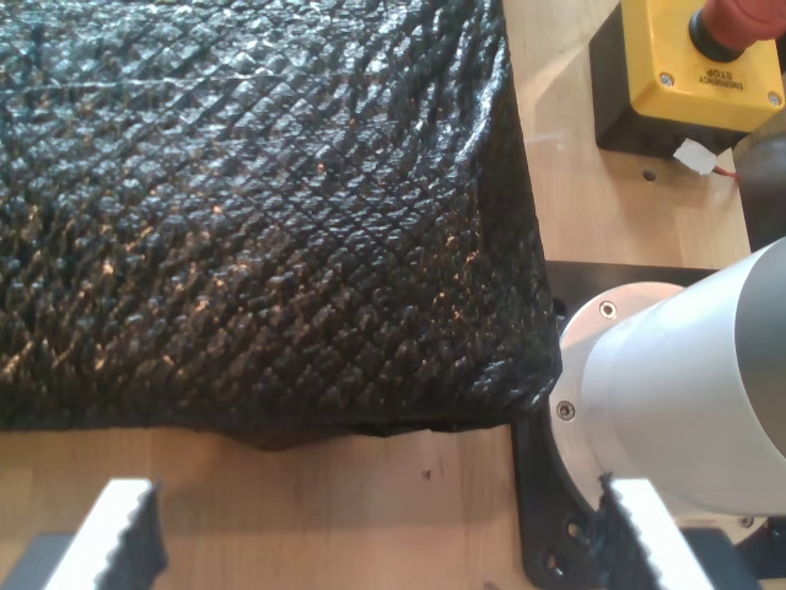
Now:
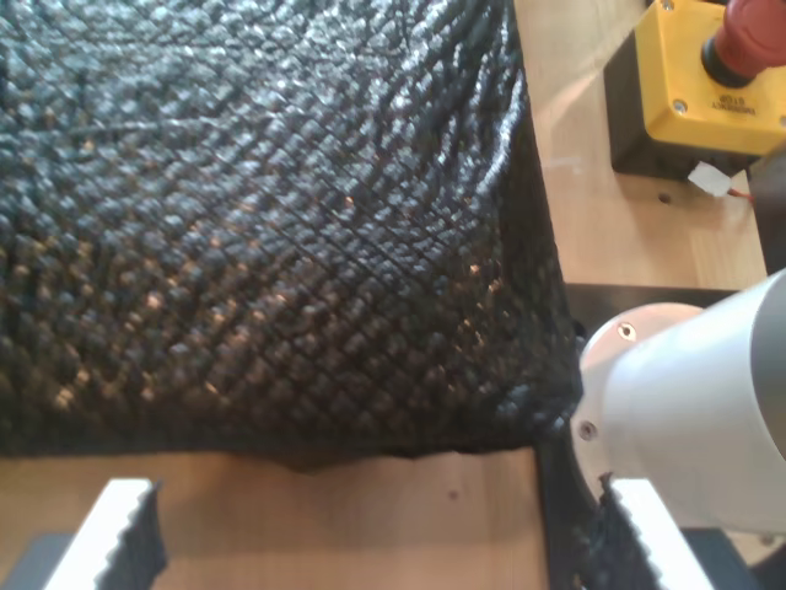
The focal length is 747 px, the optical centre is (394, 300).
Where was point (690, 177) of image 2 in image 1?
[676, 154]
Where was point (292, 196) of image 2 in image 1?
[260, 161]
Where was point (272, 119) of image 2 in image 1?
[240, 81]
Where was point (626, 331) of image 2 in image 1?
[608, 310]
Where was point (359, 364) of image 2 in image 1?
[327, 337]
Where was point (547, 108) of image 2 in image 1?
[530, 83]
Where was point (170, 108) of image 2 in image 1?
[131, 68]
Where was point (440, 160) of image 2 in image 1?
[417, 127]
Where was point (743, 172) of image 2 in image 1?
[729, 150]
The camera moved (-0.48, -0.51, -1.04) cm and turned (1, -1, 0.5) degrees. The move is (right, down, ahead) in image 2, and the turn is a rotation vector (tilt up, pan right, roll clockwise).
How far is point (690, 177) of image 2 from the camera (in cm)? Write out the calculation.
Match in image 1: (676, 154)
Lens distortion: small
Without the rotation = (676, 154) rotated by (-1, 1, -0.5) degrees = (689, 164)
Shift in y = 164 - 177 = -13 px
Pixels from centre = 164 - 300 = -136 px
Depth = (focal length × move down - pixels from centre × move ahead) / shift = (747 × (-0.51) - (-136) × (-1.04)) / (-13) = (-380.97 - 141.44) / (-13) = -522.41 / (-13) = 40.2 cm
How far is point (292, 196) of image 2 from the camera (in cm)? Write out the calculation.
Match in image 1: (260, 161)
Lens distortion: small
Without the rotation = (260, 161) rotated by (-1, 1, -0.5) degrees = (273, 176)
Shift in y = 176 - 196 = -20 px
Pixels from centre = 176 - 300 = -124 px
Depth = (focal length × move down - pixels from centre × move ahead) / shift = (747 × (-0.51) - (-124) × (-1.04)) / (-20) = (-380.97 - 128.96) / (-20) = -509.93 / (-20) = 25.5 cm
